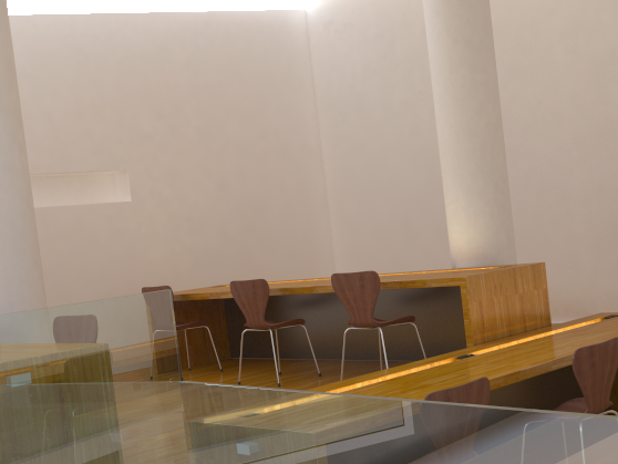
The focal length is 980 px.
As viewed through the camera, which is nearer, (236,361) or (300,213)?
(236,361)

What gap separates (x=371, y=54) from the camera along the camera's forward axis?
9.13 metres

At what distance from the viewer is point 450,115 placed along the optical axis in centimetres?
629

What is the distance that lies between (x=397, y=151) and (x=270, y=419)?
18.9 ft

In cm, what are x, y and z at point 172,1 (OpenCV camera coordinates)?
(-120, -202, 881)

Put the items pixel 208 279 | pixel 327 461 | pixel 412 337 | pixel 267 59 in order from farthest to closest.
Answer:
1. pixel 267 59
2. pixel 208 279
3. pixel 412 337
4. pixel 327 461

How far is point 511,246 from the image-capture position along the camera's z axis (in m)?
6.31

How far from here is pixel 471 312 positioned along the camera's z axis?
5307 millimetres

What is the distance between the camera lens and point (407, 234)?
8.98 m

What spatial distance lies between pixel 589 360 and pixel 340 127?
5.65 meters

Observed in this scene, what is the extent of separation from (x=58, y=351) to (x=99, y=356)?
0.58 ft

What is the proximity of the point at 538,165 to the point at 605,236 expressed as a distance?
0.81m

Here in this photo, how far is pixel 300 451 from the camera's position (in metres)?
3.37

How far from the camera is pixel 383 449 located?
9.91 ft

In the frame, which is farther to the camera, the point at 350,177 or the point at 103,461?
the point at 350,177

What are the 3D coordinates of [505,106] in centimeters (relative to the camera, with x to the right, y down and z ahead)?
(161, -103, 807)

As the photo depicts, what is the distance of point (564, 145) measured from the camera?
25.2 feet

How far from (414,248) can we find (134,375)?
5370 mm

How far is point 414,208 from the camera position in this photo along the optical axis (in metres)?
8.88

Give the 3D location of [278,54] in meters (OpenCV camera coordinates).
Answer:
(-0.28, -1.68, 9.43)

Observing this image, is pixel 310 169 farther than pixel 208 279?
Yes

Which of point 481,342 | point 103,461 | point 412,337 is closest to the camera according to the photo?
point 103,461

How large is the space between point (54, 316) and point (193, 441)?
78 centimetres
